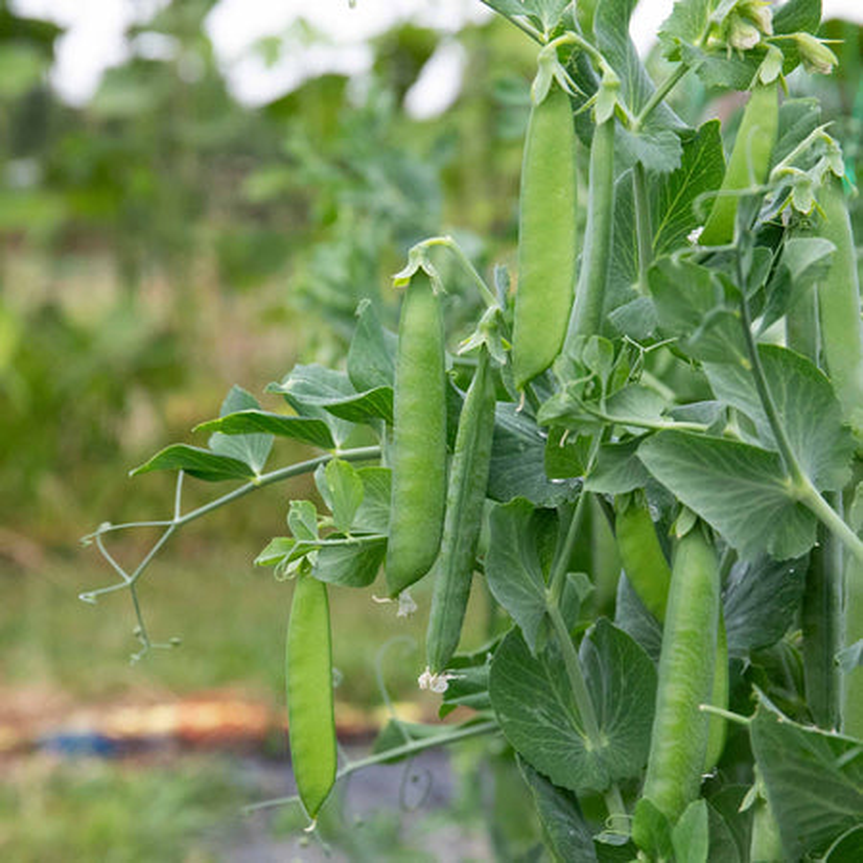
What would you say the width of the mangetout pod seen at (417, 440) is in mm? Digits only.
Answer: 13
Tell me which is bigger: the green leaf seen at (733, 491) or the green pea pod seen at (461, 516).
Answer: green pea pod
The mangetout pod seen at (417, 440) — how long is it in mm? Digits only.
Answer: 79
